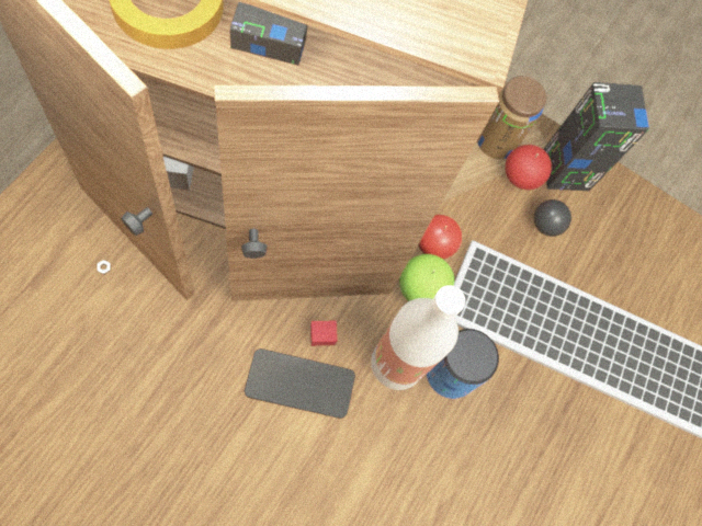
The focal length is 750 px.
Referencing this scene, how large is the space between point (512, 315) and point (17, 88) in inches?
66.67

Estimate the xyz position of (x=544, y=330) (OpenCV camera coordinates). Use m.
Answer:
(0.280, 0.098, 1.081)

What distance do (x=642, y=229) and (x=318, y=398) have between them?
1.905 ft

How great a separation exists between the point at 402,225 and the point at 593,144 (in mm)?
371

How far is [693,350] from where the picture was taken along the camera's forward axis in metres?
1.099

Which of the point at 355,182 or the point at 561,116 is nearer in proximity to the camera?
the point at 355,182

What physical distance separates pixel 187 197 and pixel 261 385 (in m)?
0.293

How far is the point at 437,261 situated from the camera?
1.043m

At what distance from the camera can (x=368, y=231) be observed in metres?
0.849

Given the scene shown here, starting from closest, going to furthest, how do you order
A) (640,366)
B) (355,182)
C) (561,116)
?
(355,182) < (640,366) < (561,116)

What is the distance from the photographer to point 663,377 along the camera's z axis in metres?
1.079

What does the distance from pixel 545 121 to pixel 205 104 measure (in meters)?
0.572

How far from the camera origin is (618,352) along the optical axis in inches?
42.64

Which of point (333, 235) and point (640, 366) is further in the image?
point (640, 366)

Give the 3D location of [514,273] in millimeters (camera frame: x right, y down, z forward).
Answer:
(243, 15, 1106)

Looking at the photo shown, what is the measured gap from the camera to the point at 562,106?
2.376 meters

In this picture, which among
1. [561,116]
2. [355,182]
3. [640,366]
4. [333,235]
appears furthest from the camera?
[561,116]

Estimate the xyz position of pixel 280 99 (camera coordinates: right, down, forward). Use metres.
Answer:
(-0.054, -0.126, 0.579)

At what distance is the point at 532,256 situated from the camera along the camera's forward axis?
1138 millimetres

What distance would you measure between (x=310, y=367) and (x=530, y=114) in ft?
1.546

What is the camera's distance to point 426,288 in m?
1.027

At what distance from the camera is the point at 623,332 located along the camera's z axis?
3.592ft
